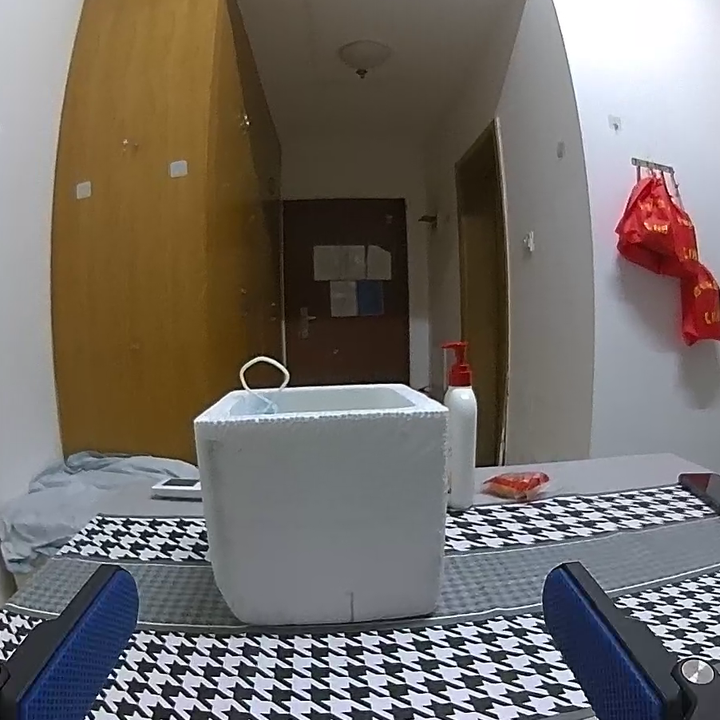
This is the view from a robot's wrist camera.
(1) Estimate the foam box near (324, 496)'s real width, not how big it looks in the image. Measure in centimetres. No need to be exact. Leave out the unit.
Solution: 17
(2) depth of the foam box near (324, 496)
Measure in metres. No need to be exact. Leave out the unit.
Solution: 0.33
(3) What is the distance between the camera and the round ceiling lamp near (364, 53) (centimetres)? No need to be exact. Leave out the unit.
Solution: 218
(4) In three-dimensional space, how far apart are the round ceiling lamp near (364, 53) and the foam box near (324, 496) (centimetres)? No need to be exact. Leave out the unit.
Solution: 282
